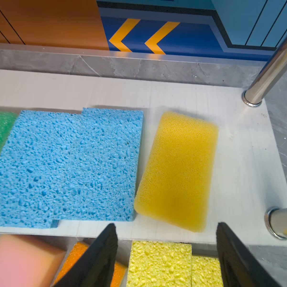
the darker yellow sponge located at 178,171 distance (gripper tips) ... 0.08 m
